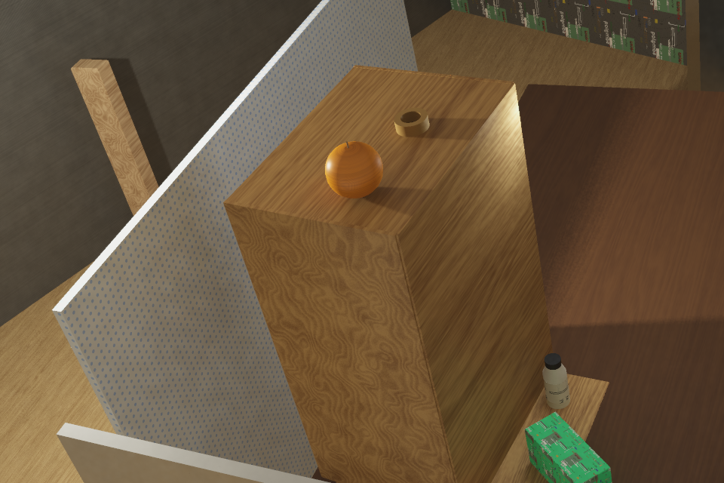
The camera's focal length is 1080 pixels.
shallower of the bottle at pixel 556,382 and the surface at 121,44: the bottle at pixel 556,382
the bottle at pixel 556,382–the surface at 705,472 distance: 30 centimeters
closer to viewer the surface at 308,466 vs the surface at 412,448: the surface at 412,448
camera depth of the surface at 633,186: 248 centimeters
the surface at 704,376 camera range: 200 centimeters
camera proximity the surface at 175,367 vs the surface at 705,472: the surface at 705,472
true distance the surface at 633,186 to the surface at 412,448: 100 centimeters
